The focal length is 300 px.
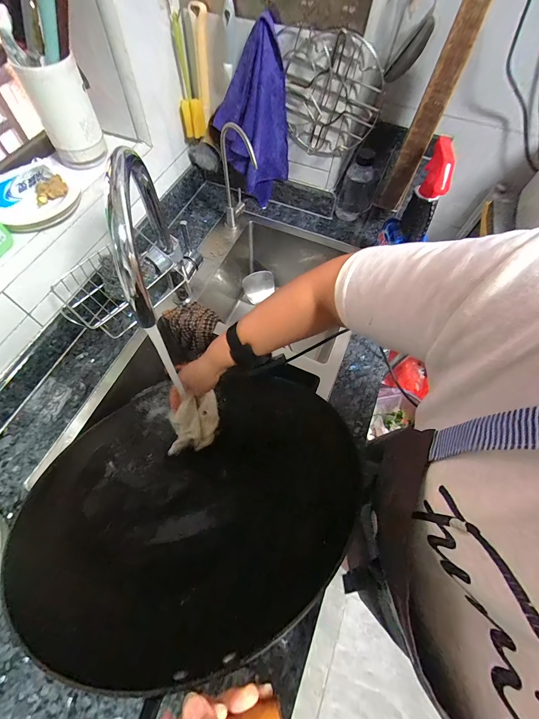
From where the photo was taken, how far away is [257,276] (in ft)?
2.894

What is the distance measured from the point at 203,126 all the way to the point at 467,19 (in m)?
0.515

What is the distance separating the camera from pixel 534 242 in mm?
187

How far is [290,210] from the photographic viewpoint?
79.6cm

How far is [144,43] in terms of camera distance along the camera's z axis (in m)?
0.514

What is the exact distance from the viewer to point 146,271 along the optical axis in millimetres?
487

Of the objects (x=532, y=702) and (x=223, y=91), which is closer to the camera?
(x=532, y=702)

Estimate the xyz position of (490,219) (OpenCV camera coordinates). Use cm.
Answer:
(59.8, -38.5, 84.2)

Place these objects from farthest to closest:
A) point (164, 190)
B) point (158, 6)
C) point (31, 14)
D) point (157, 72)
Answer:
point (164, 190) → point (157, 72) → point (158, 6) → point (31, 14)

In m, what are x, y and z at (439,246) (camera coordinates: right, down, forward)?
(0.143, -0.096, 0.259)

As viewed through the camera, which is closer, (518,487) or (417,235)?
(518,487)

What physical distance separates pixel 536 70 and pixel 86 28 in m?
0.985

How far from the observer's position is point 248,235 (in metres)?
0.821

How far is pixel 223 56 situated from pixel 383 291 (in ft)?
2.151

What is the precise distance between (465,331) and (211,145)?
2.525 ft

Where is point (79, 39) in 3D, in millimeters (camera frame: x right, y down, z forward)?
(-330, -553, 474)

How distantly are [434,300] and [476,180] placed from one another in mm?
1181

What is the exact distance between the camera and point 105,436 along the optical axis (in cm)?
54.3

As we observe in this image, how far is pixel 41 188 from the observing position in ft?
1.505

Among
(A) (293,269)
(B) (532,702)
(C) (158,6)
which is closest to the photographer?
(B) (532,702)

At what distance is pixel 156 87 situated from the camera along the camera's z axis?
22.92 inches

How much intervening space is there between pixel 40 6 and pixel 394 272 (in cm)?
59.5

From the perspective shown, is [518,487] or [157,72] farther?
[157,72]
